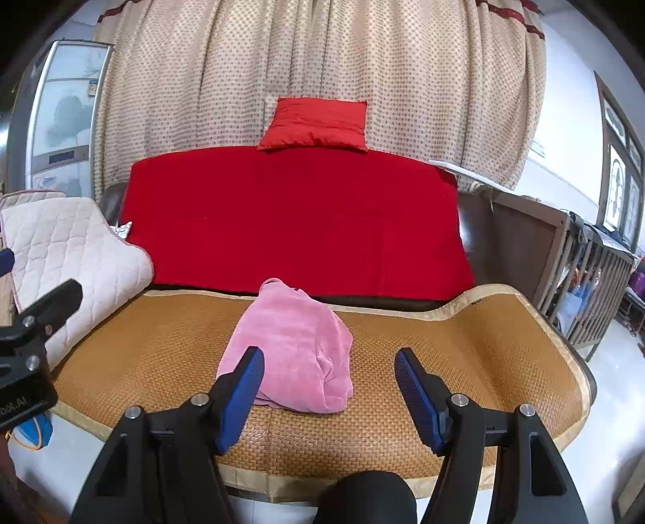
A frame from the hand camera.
**How far away does the woven mat at (x=464, y=347) sit from the point where this was shot (cm)? Tell me briefly.**
Roughly 59.6 centimetres from the viewpoint.

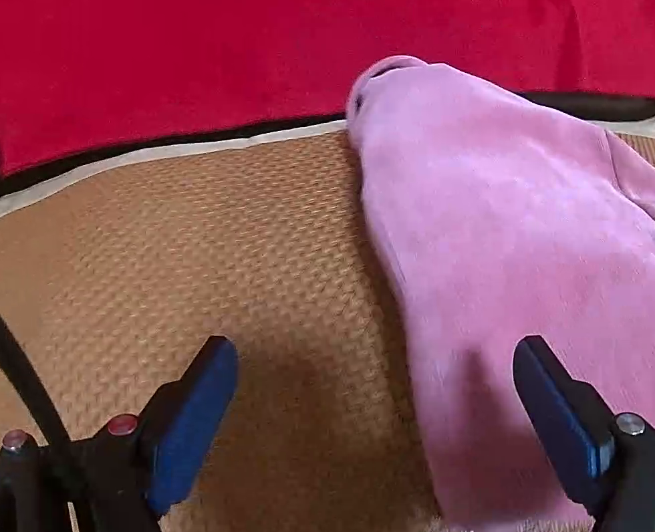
**How far away does pixel (x=511, y=68) sit from the point where this was shot (cm)? Tell me briefly.**
Roughly 44.7 centimetres from the viewpoint.

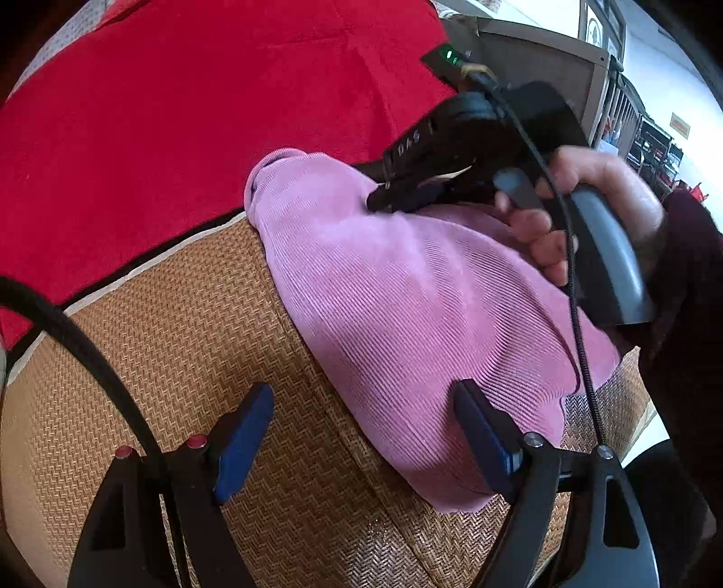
**How far away does the woven mat at (x=190, y=343) sit from the point where this was shot (cm)? Tell me briefly.**
Roughly 20.0 centimetres from the viewpoint.

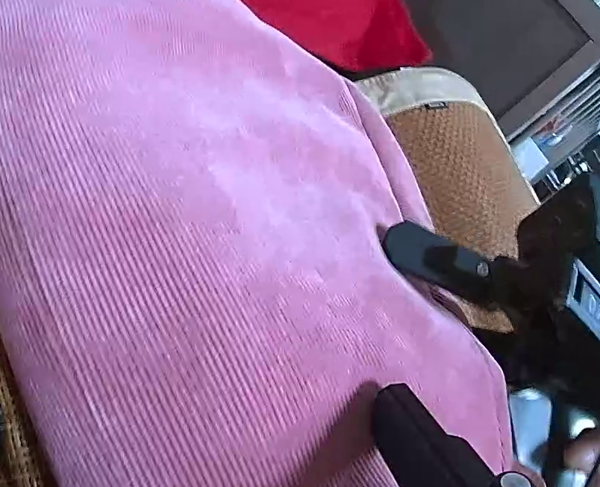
**How far away does pixel (x=45, y=165) sit from the point where this was shot (cm)? Tell me briefly.**
Roughly 12.1 centimetres from the viewpoint.

